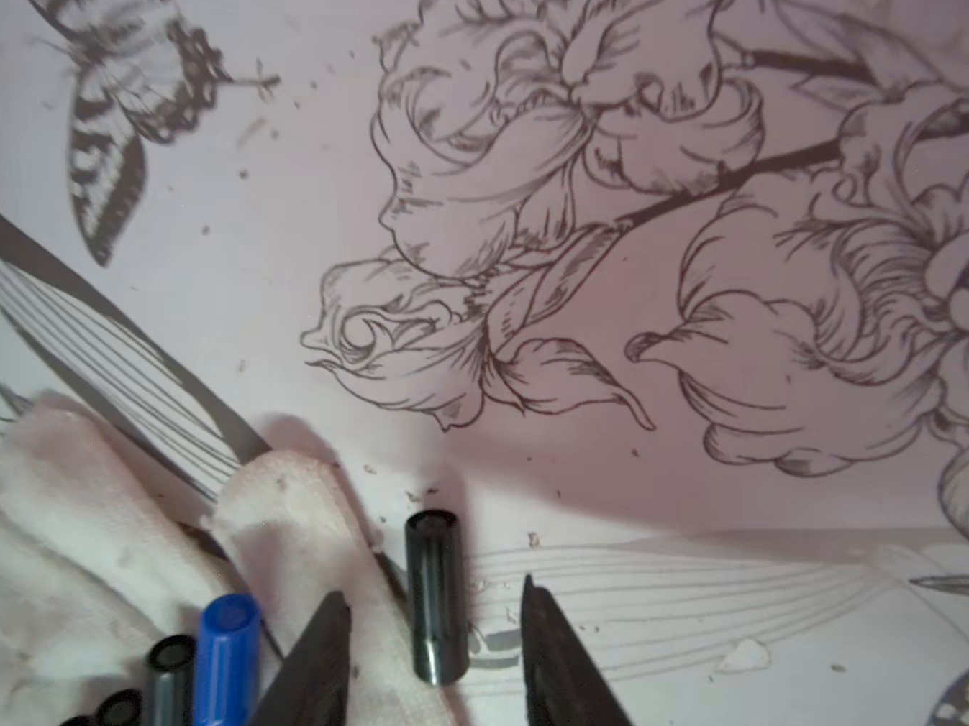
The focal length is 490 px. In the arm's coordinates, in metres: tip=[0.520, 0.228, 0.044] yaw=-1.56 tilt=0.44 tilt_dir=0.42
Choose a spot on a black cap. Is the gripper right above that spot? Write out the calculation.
Black cap: at (434, 526)
Spot straight below the gripper: (449, 578)
Error right in the image ≈ -0.005 m
Error up in the image ≈ 0.010 m
Image right, in the arm's axes = (cos(yaw), sin(yaw)) = (cos(-1.56), sin(-1.56)) = (0.011, -1.000)
Image up, in the arm's axes = (-sin(yaw), cos(yaw)) = (1.000, 0.011)
Move = error right · image right + error up · image up = -0.005 · (0.011, -1.000) + 0.010 · (1.000, 0.011) = (0.010, 0.005) m
New position = tip + move = (0.520, 0.228) + (0.010, 0.005) = (0.530, 0.233) m
Distance to move = √(0.010² + 0.005²) = 0.011 m
Lined up (within 0.02 m)? 0.011 < 0.02, so yes
